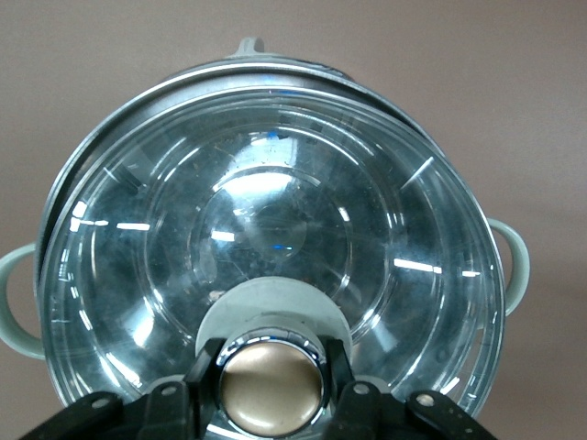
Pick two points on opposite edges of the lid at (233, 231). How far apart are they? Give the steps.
Physical span ≈ 22.2 cm
Edge pixels: (44, 227), (491, 238)
Span in the image = √((491 − 44)² + (238 − 227)²) = 447 px
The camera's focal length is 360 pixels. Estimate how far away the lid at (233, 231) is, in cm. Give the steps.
Depth = focal length × physical span ÷ span in the image = 360 × 22.2 ÷ 447 = 17.9 cm
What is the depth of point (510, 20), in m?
0.294
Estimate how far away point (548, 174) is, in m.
0.322
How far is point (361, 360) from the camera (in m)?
0.199
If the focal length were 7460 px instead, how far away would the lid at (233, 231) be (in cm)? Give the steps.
Depth = focal length × physical span ÷ span in the image = 7460 × 22.2 ÷ 447 = 370.5 cm
